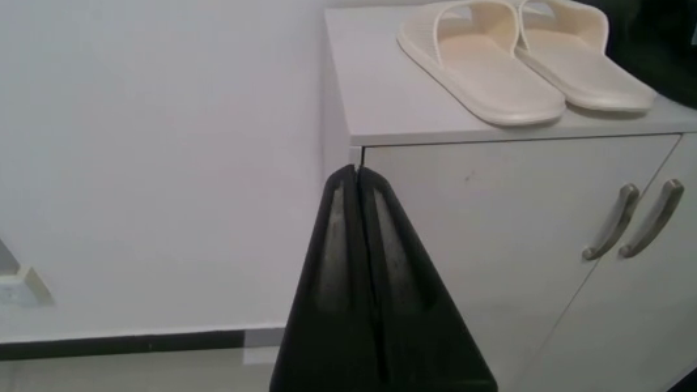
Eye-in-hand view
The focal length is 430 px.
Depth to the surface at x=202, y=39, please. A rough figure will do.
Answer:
Approx. 48cm.
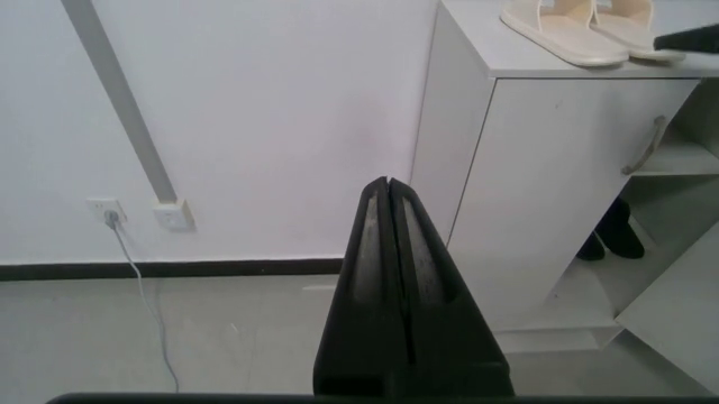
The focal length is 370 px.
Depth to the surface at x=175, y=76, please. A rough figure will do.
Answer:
Approx. 61cm.
